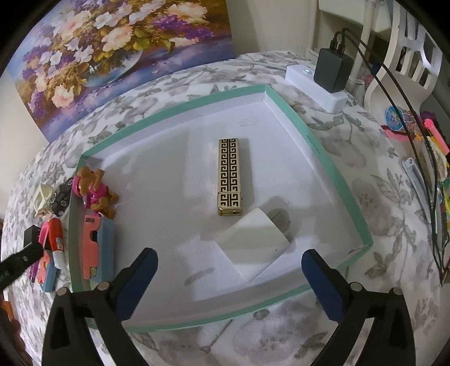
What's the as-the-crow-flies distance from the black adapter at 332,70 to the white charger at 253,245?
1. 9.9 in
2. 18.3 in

1

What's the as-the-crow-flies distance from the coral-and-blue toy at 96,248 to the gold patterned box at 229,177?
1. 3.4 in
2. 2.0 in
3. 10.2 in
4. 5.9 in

4

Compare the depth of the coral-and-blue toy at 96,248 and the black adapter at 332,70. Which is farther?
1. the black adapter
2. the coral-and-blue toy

1

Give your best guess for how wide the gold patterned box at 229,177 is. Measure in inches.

0.8 in

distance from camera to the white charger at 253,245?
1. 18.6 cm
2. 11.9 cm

2

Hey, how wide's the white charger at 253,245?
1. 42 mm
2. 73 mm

1

